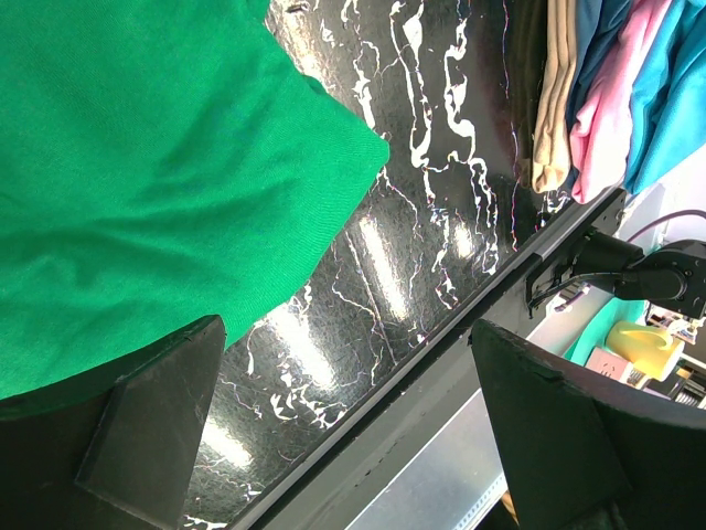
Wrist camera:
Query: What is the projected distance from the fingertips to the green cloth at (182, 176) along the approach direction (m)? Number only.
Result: 0.056
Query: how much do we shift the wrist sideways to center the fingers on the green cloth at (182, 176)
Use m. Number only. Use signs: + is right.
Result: -0.067
